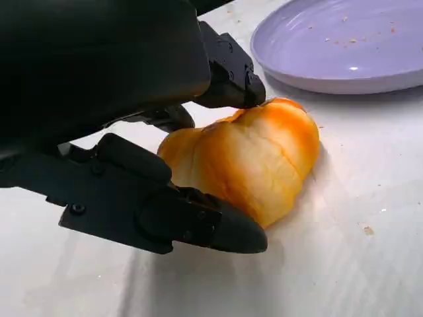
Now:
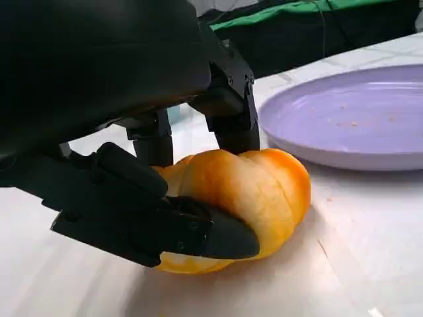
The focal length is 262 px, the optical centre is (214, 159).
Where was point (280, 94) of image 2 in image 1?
[273, 15]
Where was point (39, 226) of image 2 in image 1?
hidden
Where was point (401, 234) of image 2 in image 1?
[390, 157]
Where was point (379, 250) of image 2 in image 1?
[368, 174]
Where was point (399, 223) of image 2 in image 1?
[389, 146]
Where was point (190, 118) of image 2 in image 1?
hidden
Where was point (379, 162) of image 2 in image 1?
[373, 87]
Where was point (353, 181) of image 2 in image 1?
[349, 108]
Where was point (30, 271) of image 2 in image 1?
hidden
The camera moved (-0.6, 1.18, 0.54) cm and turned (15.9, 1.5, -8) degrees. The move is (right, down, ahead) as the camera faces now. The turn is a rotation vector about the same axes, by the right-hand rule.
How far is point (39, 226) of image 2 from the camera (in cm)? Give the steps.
Same point in image 1: hidden, so can't triangulate
Depth by eye ≈ 20.9 cm
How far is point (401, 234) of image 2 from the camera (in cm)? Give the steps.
Same point in image 1: (390, 157)
Lens distortion: small
Corrected for the turn = (390, 157) rotated by (-15.9, -1.5, 8) degrees = (382, 256)
Shift in y = 256 - 234 = 22 px
Pixels from centre = 256 - 159 = 97 px
Depth = (focal length * move down - pixels from centre * move ahead) / shift = (262 * 1.18 - 97 * 0.54) / 22 = (309.16 - 52.38) / 22 = 256.78 / 22 = 11.7 cm
